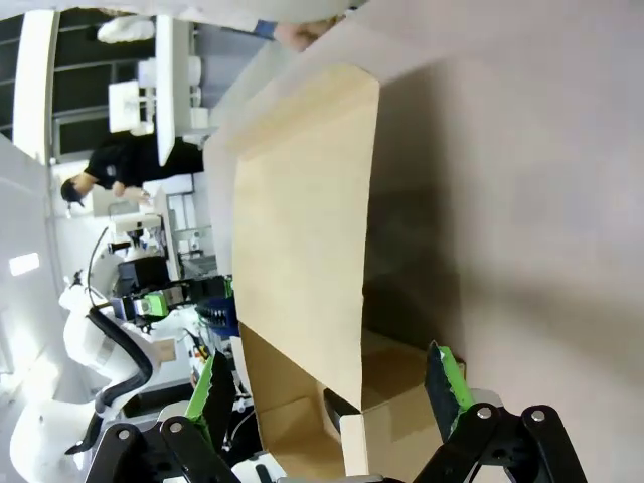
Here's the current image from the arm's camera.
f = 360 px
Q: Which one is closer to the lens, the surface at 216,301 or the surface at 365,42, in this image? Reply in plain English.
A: Of the two, the surface at 216,301 and the surface at 365,42, the one nearest the camera is the surface at 365,42.
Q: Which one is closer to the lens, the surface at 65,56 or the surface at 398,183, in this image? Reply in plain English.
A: Of the two, the surface at 65,56 and the surface at 398,183, the one nearest the camera is the surface at 398,183.
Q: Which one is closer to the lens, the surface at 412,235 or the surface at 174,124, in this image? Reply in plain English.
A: Of the two, the surface at 412,235 and the surface at 174,124, the one nearest the camera is the surface at 412,235.
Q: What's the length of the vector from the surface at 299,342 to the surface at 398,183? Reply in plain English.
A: The surface at 398,183 lies at a distance from the surface at 299,342 of about 13.6 centimeters.
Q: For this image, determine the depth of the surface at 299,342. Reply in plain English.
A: In this image, the depth of the surface at 299,342 is roughly 25.6 centimeters.
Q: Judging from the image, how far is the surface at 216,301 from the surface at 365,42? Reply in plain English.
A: Going straight from the surface at 216,301 to the surface at 365,42 covers 42.6 centimeters.
